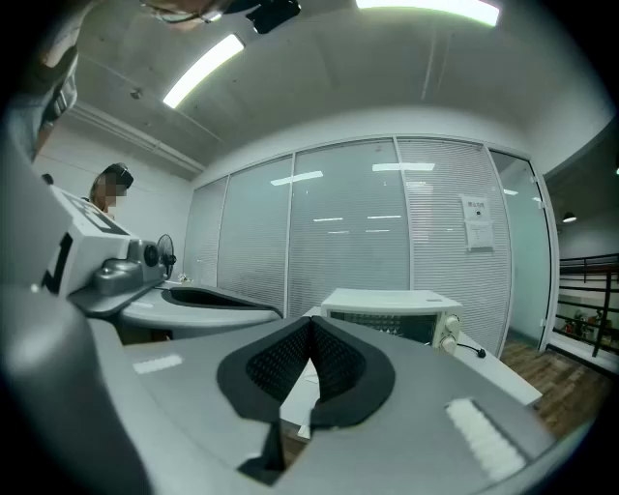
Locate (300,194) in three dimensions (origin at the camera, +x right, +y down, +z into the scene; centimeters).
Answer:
(-11.3, -50.2, 139.7)

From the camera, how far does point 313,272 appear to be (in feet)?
4.156

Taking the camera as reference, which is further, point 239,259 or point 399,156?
point 239,259

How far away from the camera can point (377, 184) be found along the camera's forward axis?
1147 millimetres

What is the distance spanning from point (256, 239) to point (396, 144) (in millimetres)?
1700

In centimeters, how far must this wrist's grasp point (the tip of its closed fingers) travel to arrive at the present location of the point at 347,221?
117.2

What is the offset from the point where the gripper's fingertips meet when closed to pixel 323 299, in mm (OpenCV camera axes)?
(109, 411, 1105)

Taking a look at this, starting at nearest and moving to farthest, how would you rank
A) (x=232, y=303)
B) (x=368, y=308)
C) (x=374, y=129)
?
(x=232, y=303) → (x=368, y=308) → (x=374, y=129)

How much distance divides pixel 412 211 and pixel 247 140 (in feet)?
7.625

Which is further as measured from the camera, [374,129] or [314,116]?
[314,116]

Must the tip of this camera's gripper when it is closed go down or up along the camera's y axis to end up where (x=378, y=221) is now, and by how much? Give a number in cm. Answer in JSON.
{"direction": "up", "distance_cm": 24.5}

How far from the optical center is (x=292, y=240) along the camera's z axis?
4.508 feet

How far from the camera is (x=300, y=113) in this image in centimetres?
153.1

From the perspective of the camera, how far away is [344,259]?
118.4 cm

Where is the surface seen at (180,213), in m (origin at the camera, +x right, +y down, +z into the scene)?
(-2.356, -0.580, 2.067)

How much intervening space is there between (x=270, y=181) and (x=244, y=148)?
0.900 metres

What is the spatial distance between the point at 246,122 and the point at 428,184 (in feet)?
8.910

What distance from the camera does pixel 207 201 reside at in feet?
6.452

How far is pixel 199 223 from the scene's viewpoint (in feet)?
6.491

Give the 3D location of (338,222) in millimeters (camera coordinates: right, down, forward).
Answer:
(226, -195, 1236)

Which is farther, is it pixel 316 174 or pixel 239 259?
pixel 239 259

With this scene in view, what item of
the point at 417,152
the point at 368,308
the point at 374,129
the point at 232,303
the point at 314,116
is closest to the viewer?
the point at 232,303

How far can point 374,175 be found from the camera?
3.815 feet

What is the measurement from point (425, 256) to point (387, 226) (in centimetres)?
38.1

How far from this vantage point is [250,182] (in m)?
1.657

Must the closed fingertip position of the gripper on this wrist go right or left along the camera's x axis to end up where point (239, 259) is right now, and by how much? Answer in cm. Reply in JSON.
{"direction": "left", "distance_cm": 82.9}

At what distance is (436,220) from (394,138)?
872mm
